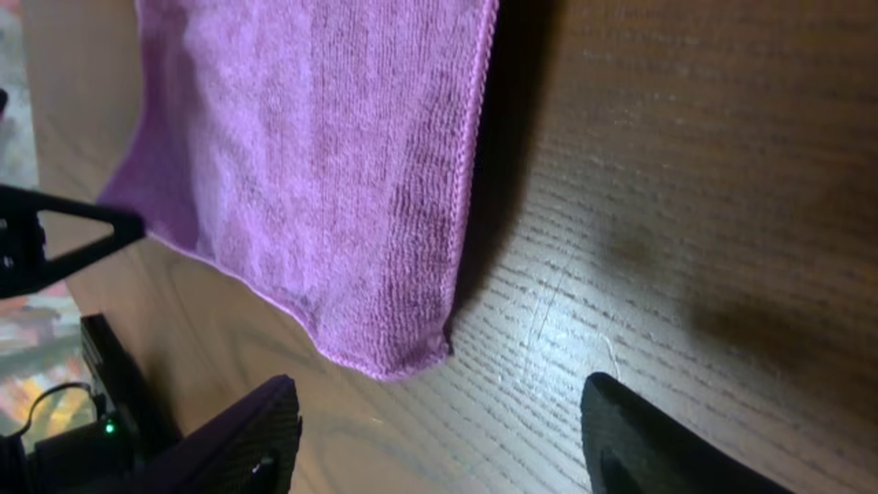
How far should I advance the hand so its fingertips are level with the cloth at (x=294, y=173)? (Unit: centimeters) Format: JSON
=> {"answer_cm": 13.0}
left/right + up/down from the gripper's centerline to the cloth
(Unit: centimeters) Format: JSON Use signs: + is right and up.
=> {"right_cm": -6.6, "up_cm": 1.5}
